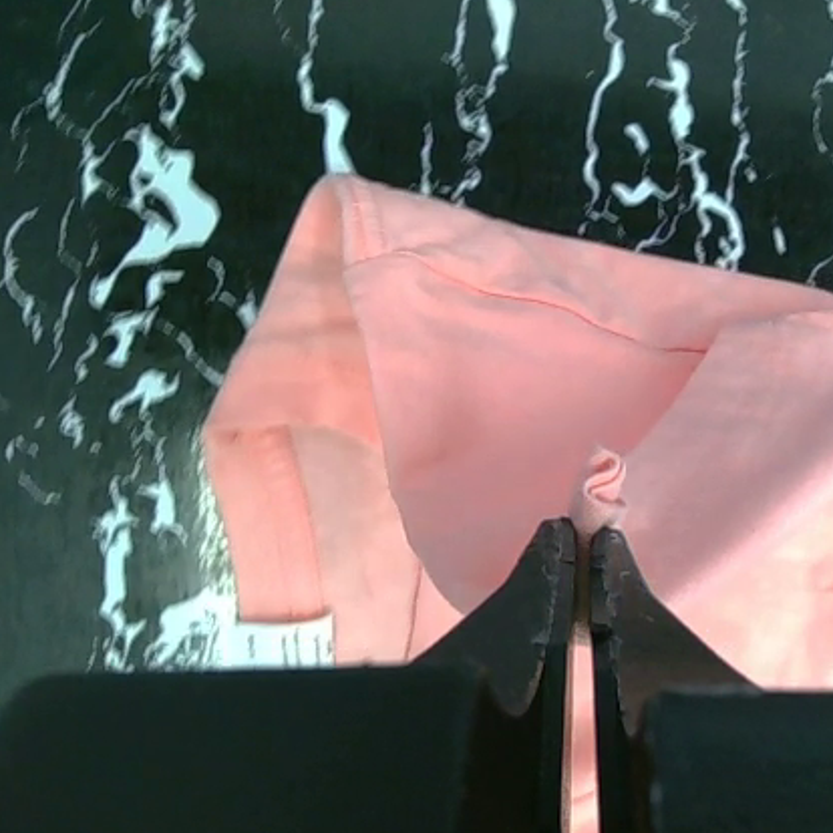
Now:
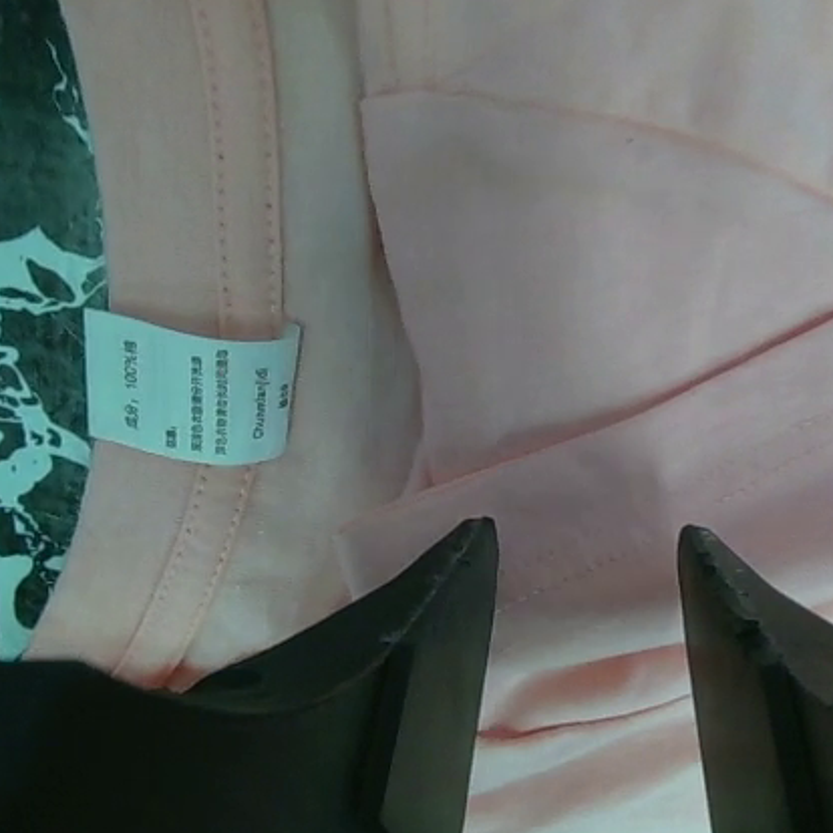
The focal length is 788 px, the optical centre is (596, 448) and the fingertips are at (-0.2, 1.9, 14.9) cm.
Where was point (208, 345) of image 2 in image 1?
[288, 629]
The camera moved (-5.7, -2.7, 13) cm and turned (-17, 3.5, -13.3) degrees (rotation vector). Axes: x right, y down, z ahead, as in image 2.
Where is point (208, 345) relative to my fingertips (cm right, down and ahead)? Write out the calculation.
Same point in image 1: (288, 629)
Lens distortion: small, but there's too little parallax to triangulate reliably
Depth by eye ≈ 13.5 cm
Right of the camera = (x - centre x) · depth / focal length = (208 - 596) · 13.5 / 788 = -6.6 cm
Down from the camera = (y - centre y) · depth / focal length = (345 - 448) · 13.5 / 788 = -1.8 cm
Offset = (right, down, depth) - fingertips = (-6.6, -1.8, 13.5) - (-0.2, 1.9, 14.9) = (-6.4, -3.7, -1.4) cm
Between the fingers? no
